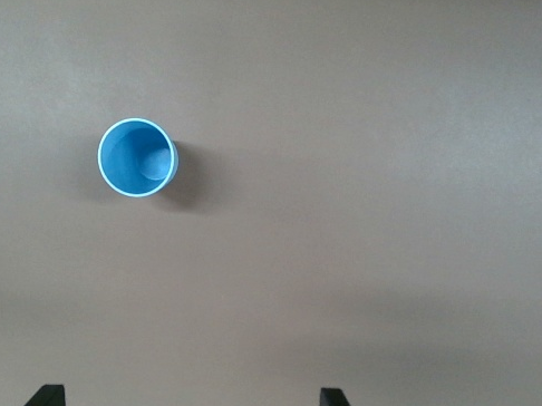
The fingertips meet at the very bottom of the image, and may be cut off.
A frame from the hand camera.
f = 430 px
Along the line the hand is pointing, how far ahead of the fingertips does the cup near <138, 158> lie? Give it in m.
Around 0.390m
